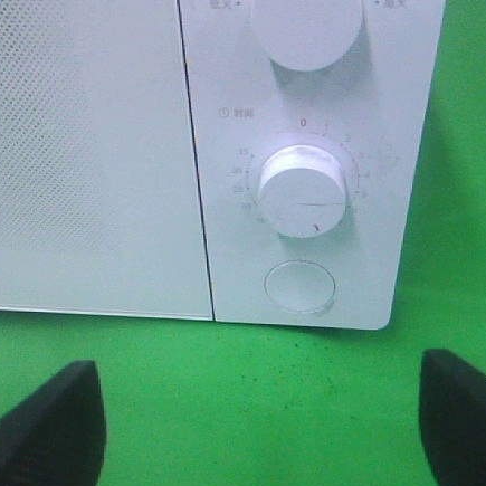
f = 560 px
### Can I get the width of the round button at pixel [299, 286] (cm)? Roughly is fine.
I'd put it at 3 cm.

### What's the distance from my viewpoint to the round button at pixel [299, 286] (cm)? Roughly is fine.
28 cm.

